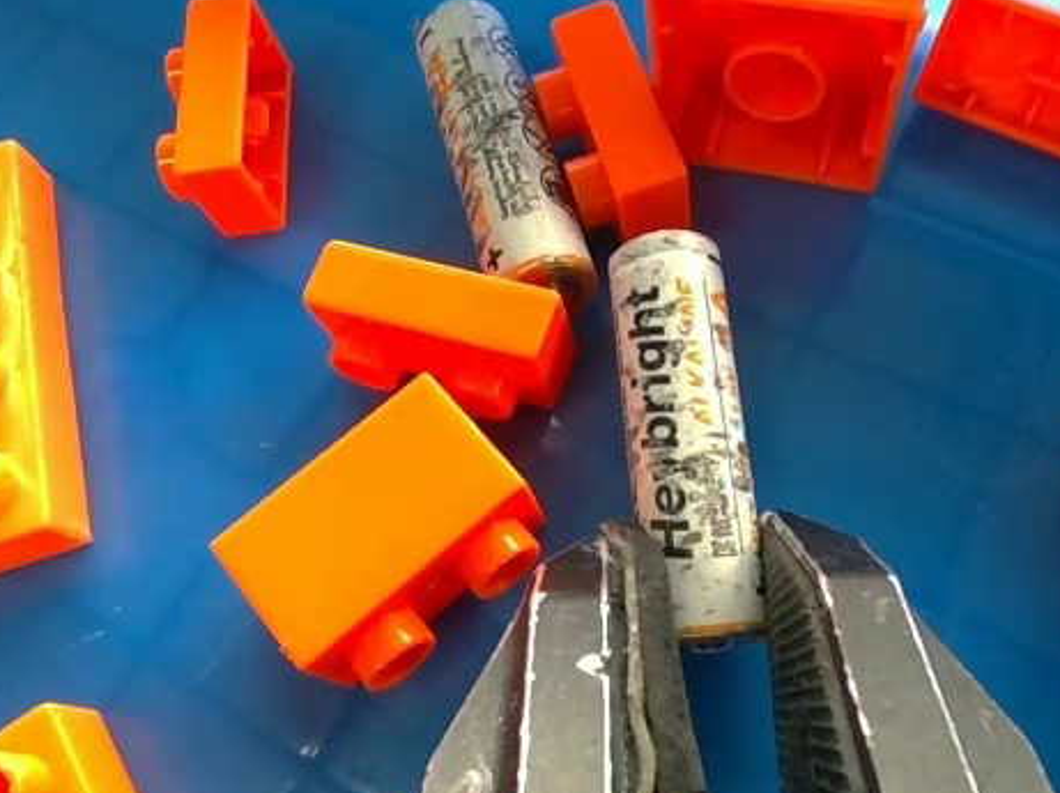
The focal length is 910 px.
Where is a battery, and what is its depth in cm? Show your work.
Pixel: (509, 173)
Edges: (454, 173), (550, 143)
Span in the image = sqrt((550 - 454)^2 + (173 - 143)^2) = 101 px
Actual span: about 1.3 cm
Distance = focal length * actual span / span in the image = 910 * 1.3 / 101 = 11.7 cm
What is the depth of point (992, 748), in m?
0.062
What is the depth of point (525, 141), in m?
0.118
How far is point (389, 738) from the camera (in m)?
0.105
